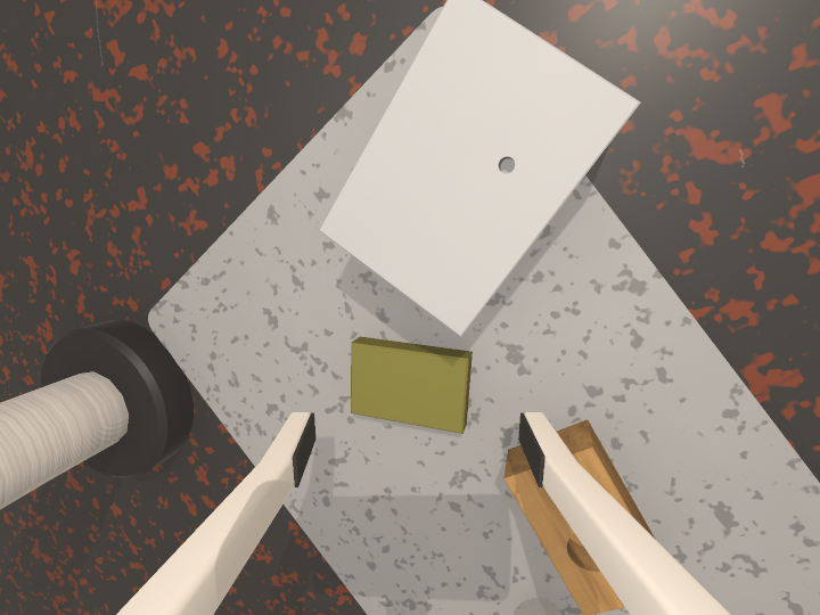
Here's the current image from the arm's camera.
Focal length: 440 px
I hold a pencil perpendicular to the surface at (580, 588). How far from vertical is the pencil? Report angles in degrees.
0°.

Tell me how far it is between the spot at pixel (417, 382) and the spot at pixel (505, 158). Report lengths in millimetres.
101 mm.

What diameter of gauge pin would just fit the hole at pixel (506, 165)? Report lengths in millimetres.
5 mm.

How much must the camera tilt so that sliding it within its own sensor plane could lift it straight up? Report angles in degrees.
69°.

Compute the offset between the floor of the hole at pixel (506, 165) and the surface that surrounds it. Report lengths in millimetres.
6 mm.

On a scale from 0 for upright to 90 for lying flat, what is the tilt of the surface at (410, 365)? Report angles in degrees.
90°.

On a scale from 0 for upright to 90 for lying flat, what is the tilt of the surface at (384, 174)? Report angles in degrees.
90°.

